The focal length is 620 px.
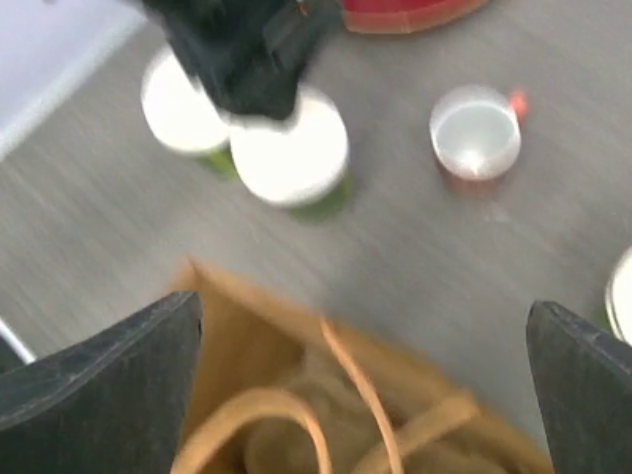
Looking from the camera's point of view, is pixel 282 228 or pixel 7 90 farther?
pixel 7 90

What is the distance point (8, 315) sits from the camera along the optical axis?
2.004ft

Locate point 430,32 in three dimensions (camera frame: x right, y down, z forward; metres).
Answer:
(0.116, -0.206, 0.616)

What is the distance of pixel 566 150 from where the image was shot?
0.549 m

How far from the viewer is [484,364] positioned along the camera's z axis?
0.506 meters

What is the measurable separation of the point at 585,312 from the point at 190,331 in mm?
440

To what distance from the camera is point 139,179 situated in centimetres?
62.9

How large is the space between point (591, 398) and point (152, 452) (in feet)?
0.269

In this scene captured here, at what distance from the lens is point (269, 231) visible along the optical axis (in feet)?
1.913

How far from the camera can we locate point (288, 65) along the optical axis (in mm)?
374

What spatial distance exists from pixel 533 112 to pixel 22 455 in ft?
1.848

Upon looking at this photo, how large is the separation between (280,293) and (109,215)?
0.193 metres

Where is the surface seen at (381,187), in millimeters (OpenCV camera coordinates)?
(62, -46, 574)

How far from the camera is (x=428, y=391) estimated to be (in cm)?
29.1

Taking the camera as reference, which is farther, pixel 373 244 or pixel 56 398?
pixel 373 244

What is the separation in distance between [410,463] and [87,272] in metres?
0.347

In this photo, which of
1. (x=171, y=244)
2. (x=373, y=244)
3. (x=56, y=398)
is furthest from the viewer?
(x=171, y=244)

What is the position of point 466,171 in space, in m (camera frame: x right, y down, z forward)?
(0.116, -0.050, 0.467)

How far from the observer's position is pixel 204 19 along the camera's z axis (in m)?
0.343

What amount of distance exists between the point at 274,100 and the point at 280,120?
0.028m

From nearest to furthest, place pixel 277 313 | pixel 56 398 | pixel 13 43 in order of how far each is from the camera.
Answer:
pixel 56 398 → pixel 277 313 → pixel 13 43

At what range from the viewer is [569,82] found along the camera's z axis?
0.569 metres

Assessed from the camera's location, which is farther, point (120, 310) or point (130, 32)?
point (130, 32)
